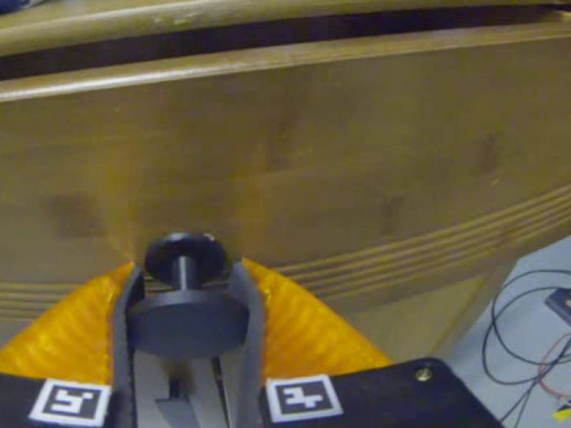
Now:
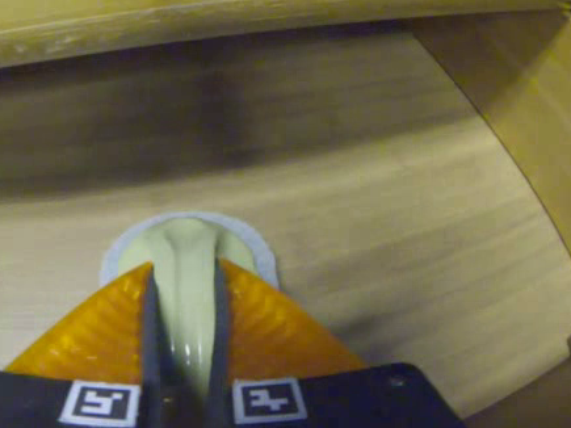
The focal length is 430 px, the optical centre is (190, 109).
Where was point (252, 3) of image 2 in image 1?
out of view
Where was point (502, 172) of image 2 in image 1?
hidden
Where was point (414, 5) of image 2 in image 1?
out of view
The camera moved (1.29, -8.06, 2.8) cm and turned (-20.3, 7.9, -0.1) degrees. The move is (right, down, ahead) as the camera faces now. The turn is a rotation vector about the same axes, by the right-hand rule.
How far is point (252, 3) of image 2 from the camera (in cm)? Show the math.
Match in image 1: out of view, so can't triangulate
Estimated depth ≈ 12.6 cm
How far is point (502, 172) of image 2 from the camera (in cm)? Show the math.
Match in image 1: hidden, so can't triangulate
Estimated depth ≈ 20.1 cm
